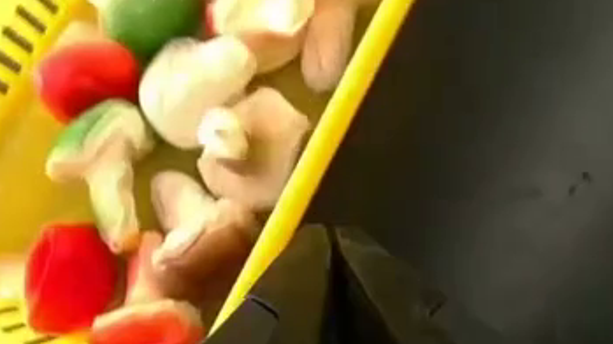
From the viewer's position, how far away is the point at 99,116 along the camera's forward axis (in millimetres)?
160

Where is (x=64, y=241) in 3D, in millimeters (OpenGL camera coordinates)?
(-66, -19, -151)

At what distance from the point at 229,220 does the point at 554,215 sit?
3.22 inches

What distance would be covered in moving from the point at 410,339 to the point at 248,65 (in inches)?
4.20

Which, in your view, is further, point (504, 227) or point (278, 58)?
point (278, 58)

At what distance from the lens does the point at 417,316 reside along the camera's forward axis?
70mm

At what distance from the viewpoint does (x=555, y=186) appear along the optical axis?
14.5 cm

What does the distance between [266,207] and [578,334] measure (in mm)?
81

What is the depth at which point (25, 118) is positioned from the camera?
0.178 meters

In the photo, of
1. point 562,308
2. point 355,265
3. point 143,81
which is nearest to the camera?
point 355,265

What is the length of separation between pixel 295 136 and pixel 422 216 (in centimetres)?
3.9

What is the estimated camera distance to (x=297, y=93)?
0.166 metres

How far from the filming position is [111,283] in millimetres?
157

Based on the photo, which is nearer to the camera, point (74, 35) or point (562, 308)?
point (562, 308)

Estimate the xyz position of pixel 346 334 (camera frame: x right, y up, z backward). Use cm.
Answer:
(0.6, -2.5, -9.0)

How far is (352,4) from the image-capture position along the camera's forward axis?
0.541 feet

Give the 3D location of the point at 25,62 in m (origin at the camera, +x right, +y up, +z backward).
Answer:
(-0.091, 0.036, -0.179)

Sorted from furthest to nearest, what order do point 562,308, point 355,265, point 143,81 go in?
point 143,81
point 562,308
point 355,265

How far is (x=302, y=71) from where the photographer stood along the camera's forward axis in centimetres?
16.5

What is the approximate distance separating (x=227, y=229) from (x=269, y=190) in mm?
15

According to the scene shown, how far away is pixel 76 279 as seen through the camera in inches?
5.94

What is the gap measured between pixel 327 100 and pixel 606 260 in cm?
8.2

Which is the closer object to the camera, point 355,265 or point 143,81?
point 355,265
